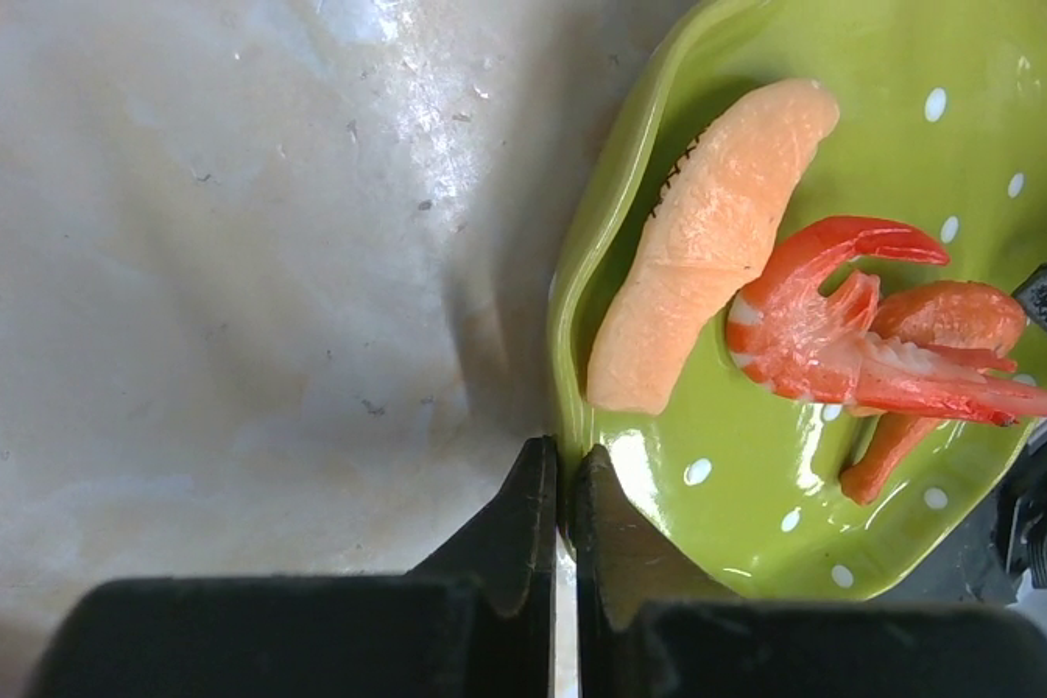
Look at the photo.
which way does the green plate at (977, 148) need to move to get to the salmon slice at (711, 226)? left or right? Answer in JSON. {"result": "left"}
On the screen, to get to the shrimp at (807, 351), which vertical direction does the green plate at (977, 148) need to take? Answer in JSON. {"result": "down"}
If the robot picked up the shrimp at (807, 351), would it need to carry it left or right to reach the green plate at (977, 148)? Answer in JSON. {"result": "right"}
